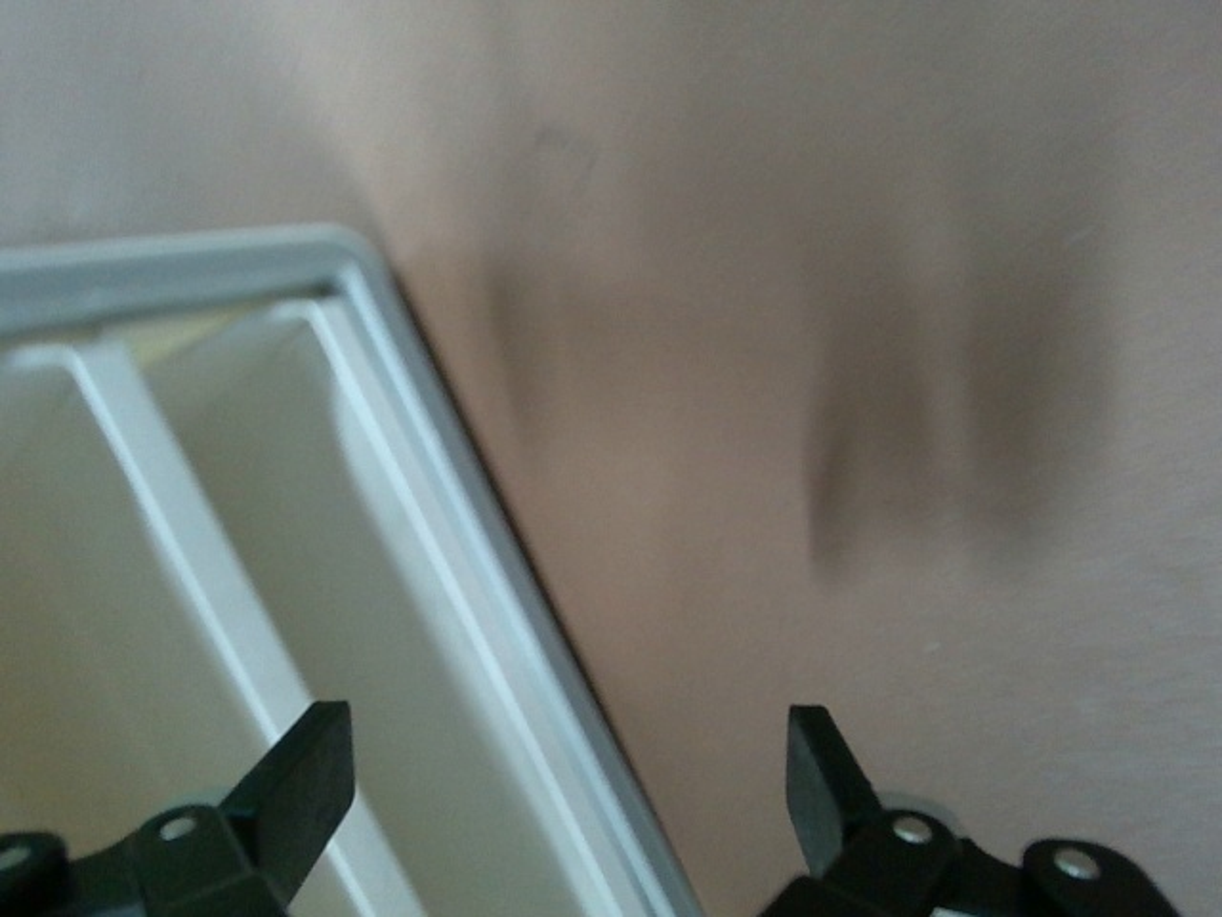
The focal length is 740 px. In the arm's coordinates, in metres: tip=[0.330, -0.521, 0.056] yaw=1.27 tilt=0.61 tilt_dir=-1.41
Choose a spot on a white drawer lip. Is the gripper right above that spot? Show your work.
White drawer lip: at (62, 287)
Going straight down, the gripper lands at: (698, 614)
Gap right in the picture ≈ -0.111 m
Gap up in the picture ≈ 0.098 m
Picture right, in the arm's axes = (cos(yaw), sin(yaw)) = (cos(1.27), sin(1.27)) = (0.296, 0.955)
Picture up, in the arm's axes = (-sin(yaw), cos(yaw)) = (-0.955, 0.296)
Move = gap right × picture right + gap up × picture up = -0.111 × (0.296, 0.955) + 0.098 × (-0.955, 0.296) = (-0.126, -0.077) m
Target = tip + move = (0.330, -0.521) + (-0.126, -0.077) = (0.204, -0.598) m
Length of the move = √((-0.126)² + (-0.077)²) = 0.148 m
Lined up (within 0.02 m)? 0.148 ≥ 0.02, so no
